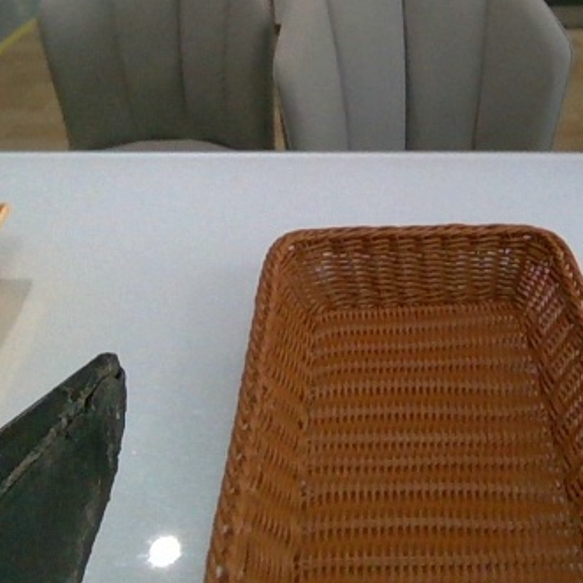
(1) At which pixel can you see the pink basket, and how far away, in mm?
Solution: I can't find the pink basket in this picture.
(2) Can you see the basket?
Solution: yes
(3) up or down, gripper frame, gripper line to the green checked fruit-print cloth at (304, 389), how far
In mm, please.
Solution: I can't see the green checked fruit-print cloth here.
